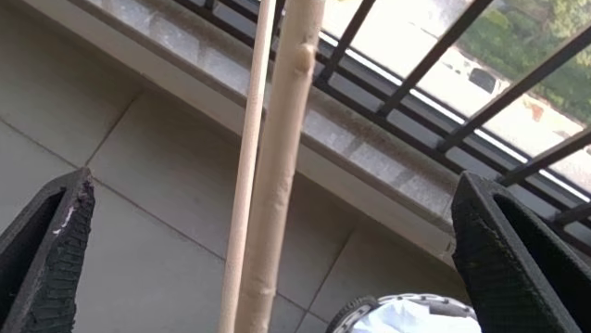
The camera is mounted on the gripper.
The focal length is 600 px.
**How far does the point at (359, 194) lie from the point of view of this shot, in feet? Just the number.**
4.3

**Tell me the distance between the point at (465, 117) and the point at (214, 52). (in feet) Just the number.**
1.6

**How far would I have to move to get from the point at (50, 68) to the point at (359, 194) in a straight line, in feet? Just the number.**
2.5

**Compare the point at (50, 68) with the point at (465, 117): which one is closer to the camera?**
point at (465, 117)

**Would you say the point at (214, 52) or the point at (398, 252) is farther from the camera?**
point at (398, 252)

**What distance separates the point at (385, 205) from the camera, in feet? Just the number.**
4.2

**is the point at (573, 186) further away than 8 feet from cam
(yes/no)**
No.

